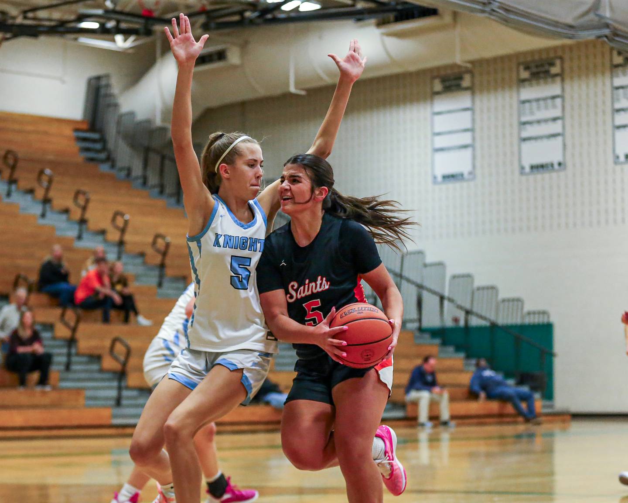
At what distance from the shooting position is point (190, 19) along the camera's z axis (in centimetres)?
1773

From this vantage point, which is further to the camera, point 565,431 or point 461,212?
point 461,212

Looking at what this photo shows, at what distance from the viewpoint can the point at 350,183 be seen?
2058 cm

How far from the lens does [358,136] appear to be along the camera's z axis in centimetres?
2044

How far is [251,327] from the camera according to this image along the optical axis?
4355mm

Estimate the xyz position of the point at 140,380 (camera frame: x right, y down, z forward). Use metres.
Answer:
(-2.62, 1.94, 13.70)

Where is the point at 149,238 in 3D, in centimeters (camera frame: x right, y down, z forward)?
(-336, -26, 1853)

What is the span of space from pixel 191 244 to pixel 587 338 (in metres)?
14.3

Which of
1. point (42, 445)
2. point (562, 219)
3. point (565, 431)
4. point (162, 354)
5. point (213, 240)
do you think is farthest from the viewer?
point (562, 219)

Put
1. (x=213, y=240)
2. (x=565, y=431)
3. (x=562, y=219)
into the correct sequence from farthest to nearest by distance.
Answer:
(x=562, y=219)
(x=565, y=431)
(x=213, y=240)

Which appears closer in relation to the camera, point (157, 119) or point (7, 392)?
point (7, 392)

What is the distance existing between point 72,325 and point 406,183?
27.1 feet

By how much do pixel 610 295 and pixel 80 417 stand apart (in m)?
10.0

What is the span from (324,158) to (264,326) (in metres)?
1.04

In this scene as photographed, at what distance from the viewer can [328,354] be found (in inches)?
165

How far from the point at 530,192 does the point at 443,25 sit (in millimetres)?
3743

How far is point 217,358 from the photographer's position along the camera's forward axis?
4289 millimetres

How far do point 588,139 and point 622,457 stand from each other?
9.27m

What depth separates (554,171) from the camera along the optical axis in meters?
17.6

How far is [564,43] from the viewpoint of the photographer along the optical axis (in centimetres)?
1727

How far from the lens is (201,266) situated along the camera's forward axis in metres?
4.29

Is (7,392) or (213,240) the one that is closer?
(213,240)

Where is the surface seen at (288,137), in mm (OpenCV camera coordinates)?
(-587, -2658, 21234)
